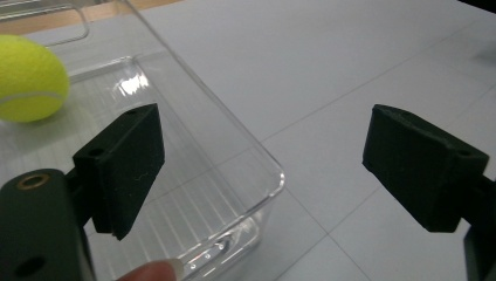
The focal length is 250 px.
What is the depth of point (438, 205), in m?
0.071
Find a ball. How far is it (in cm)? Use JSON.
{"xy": [27, 80], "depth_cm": 18.5}
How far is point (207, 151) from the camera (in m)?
0.216
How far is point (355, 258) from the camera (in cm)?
17.0
